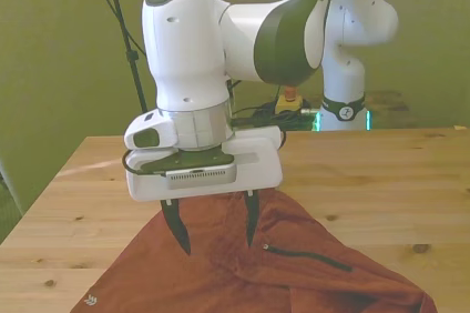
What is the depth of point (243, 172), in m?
0.564
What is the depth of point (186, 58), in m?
0.468
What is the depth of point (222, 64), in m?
0.505
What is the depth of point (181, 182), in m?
0.562
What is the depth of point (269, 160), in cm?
55.9
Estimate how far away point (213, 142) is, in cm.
52.0
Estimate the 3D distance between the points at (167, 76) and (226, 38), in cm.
9.1
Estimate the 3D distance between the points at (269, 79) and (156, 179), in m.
0.193
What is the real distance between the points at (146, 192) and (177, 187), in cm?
4.1
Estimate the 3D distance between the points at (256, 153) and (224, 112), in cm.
7.0
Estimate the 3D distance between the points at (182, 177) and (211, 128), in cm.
8.8
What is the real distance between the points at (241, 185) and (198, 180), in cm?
5.5
